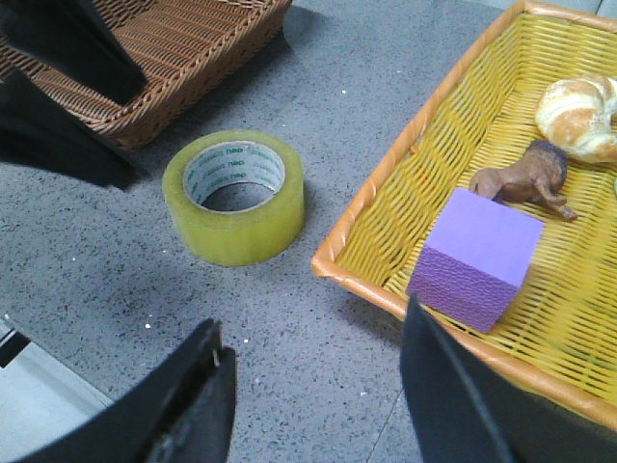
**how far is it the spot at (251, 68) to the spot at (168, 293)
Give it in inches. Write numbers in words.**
Twelve inches

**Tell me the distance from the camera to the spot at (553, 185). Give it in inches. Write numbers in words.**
Fifteen inches

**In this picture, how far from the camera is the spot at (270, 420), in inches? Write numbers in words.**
Twelve inches

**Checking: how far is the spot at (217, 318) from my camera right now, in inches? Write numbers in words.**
Fourteen inches

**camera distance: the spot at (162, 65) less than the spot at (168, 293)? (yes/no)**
No

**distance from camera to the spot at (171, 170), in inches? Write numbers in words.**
Fifteen inches

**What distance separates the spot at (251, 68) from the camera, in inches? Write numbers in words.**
Twenty-two inches

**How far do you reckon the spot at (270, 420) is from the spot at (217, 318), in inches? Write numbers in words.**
Three inches

